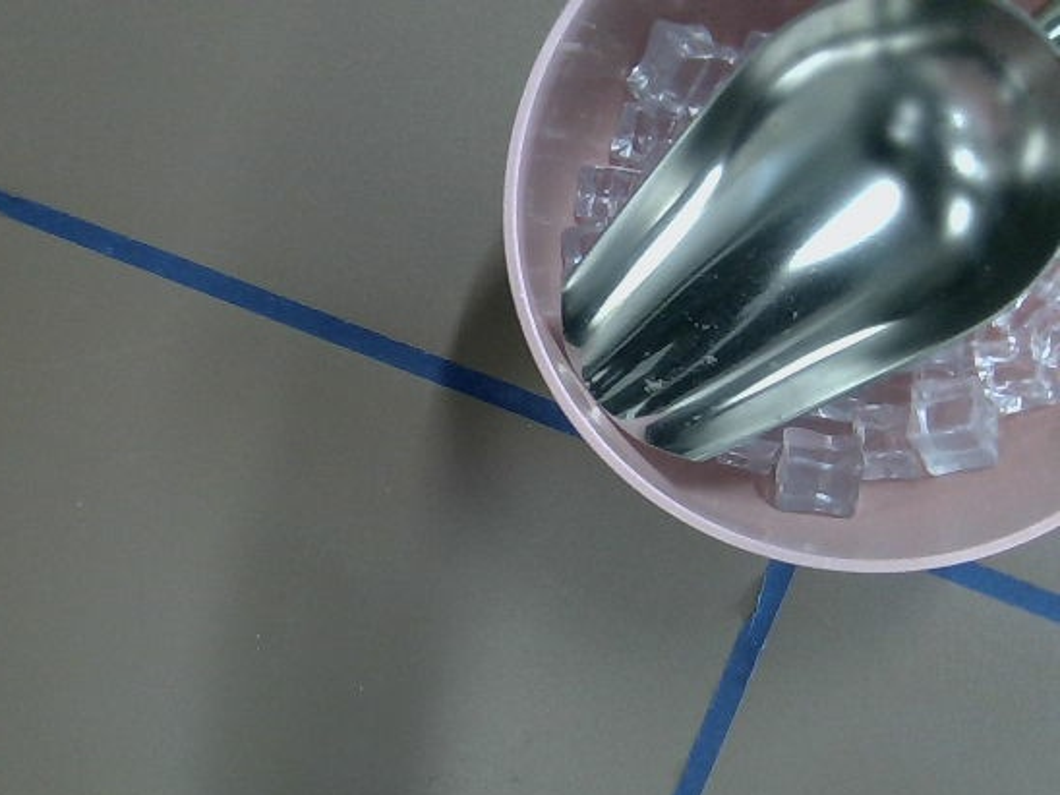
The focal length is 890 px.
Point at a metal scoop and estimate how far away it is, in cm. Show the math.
Position in the image: (855, 204)
Endpoints: (753, 56), (908, 359)
Span in pixels = √((908 − 753)² + (359 − 56)²) = 340 px
Physical span ≈ 9.8 cm
Depth = focal length × physical span ÷ span in pixels = 890 × 9.8 ÷ 340 = 25.7 cm
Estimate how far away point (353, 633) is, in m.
0.358
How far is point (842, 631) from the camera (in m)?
0.343
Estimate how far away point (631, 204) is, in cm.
27.2
